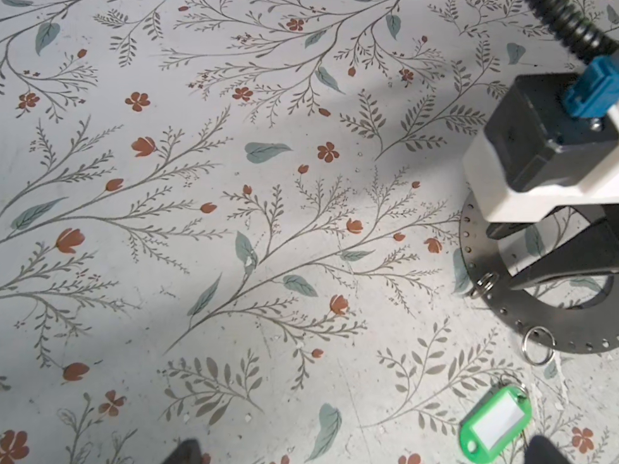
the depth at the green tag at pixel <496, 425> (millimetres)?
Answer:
232 millimeters
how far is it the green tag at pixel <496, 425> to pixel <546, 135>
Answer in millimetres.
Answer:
171 millimeters
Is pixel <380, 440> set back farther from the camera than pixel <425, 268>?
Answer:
no
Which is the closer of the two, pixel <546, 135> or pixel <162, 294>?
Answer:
pixel <546, 135>
